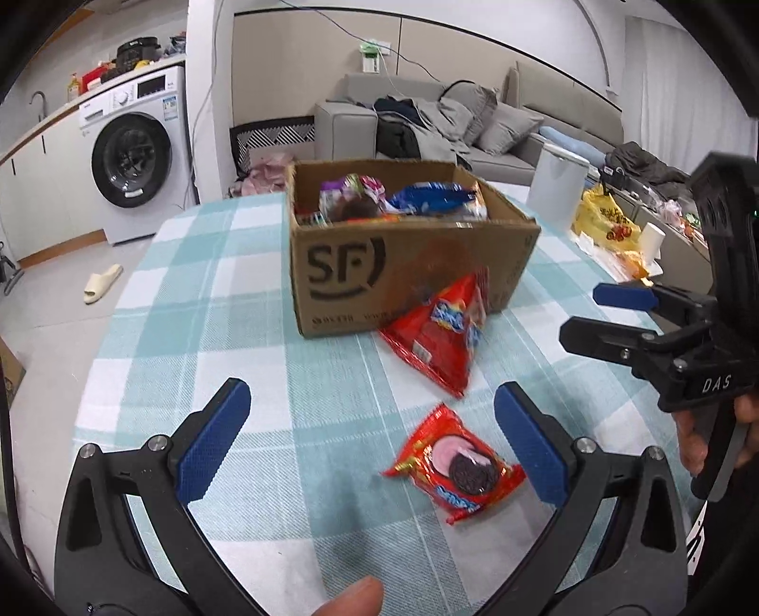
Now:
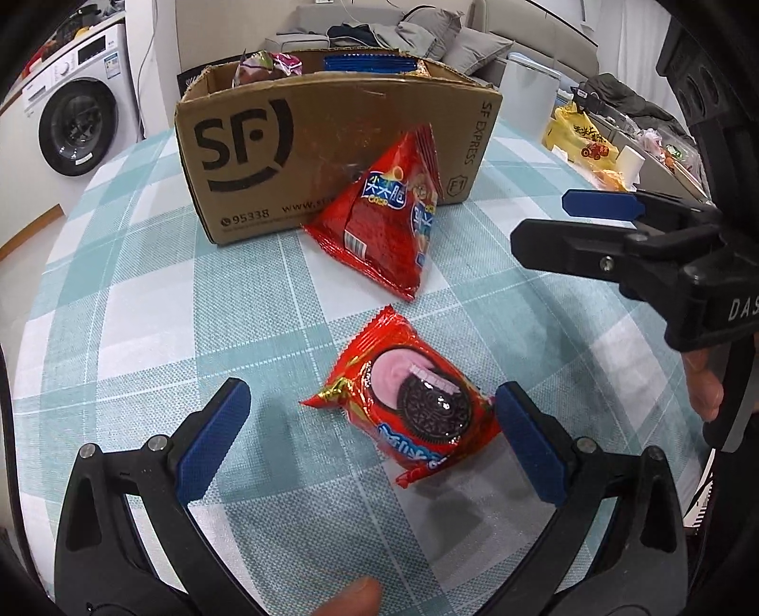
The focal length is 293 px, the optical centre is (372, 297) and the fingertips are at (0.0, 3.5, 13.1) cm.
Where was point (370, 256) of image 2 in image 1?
[433, 362]
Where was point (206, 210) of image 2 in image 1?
[302, 311]
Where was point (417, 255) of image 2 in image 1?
[467, 363]
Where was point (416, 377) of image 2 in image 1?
[462, 455]
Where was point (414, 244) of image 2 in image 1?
[467, 355]
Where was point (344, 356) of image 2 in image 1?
[412, 439]
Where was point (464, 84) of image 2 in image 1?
[513, 223]
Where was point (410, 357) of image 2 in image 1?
[458, 442]
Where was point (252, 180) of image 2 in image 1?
[345, 294]
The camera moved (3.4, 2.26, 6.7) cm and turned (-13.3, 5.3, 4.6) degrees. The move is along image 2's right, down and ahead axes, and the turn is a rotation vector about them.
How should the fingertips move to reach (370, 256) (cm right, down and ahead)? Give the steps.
Same point in image 1: (433, 362)
Lens distortion: too large to triangulate
Depth ≈ 19.7 cm
Right of the camera = (x - centre x) · depth / focal length = (370 - 372) · 19.7 / 293 = -0.1 cm
Down from the camera = (y - centre y) · depth / focal length = (256 - 297) · 19.7 / 293 = -2.8 cm
Offset = (right, down, depth) - fingertips = (-0.1, -2.8, 19.7) - (0.0, 3.5, 13.1) = (-0.1, -6.3, 6.6) cm
Between the fingers? no
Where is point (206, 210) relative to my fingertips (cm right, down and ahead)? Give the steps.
Same point in image 1: (302, 311)
Lens distortion: too large to triangulate
Depth ≈ 18.1 cm
Right of the camera ≈ -12.0 cm
Down from the camera ≈ -6.3 cm
Offset = (right, down, depth) - fingertips = (-12.0, -6.3, 18.1) - (0.0, 3.5, 13.1) = (-12.0, -9.8, 5.0) cm
Between the fingers? no
